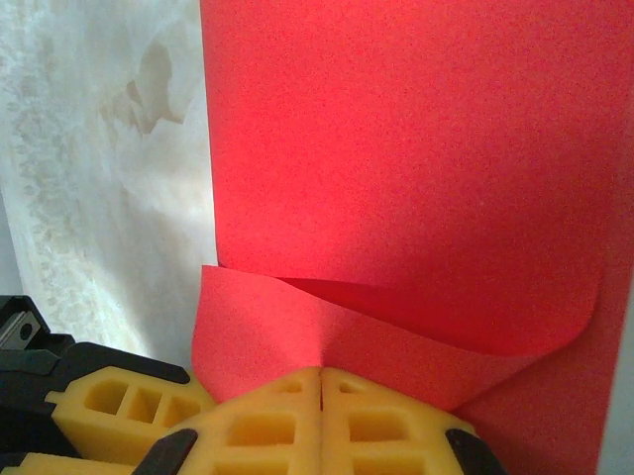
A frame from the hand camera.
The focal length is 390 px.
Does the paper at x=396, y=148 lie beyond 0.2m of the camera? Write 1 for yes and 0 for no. 0
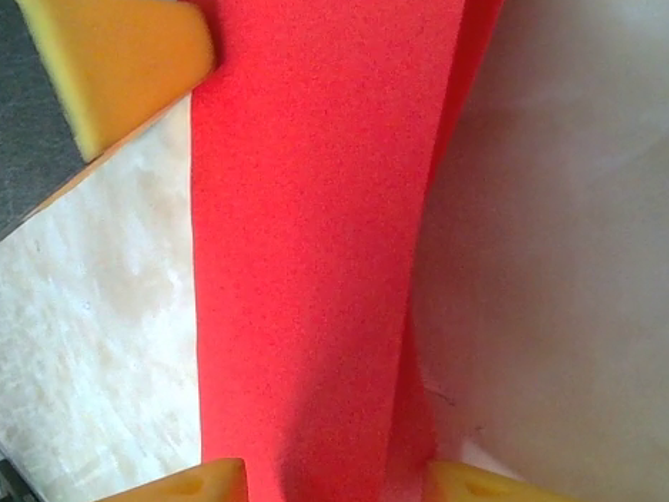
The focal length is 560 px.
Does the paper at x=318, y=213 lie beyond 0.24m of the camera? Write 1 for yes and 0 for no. 0
